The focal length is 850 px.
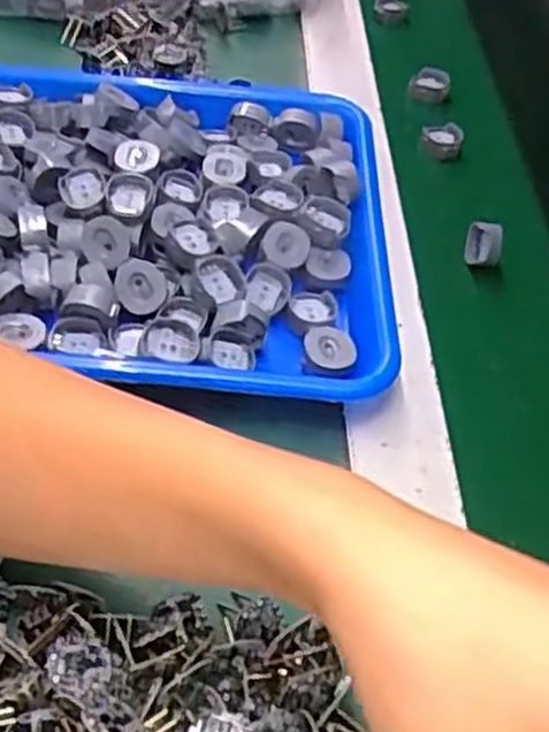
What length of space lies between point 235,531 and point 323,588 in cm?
3.1

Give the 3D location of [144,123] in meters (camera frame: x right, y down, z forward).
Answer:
(-0.080, -0.148, 0.509)

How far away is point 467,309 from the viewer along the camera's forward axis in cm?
51.9

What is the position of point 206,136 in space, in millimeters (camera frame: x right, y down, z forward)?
(-43, -145, 529)

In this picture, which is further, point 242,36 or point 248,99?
point 242,36

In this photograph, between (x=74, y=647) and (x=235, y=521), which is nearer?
(x=235, y=521)

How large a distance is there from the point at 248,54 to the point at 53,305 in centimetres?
32.3

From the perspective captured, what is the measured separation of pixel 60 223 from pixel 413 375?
0.207m

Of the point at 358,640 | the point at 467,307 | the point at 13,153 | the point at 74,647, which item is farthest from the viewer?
the point at 467,307

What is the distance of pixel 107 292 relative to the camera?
42.8 cm

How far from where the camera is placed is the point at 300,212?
0.478 metres

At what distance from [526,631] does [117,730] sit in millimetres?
151

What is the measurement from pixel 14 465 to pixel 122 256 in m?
0.189

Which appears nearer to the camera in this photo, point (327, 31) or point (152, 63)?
point (152, 63)

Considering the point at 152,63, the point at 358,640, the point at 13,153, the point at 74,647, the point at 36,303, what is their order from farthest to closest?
1. the point at 152,63
2. the point at 13,153
3. the point at 36,303
4. the point at 74,647
5. the point at 358,640

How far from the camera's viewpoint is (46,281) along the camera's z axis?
429 millimetres

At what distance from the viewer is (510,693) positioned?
204 millimetres

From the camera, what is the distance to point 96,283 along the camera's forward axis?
42.7 cm

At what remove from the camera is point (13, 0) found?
1.996ft

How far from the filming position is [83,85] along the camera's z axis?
535 millimetres

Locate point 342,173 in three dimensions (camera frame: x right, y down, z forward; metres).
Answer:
(0.038, -0.110, 0.485)

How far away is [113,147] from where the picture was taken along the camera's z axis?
476 millimetres
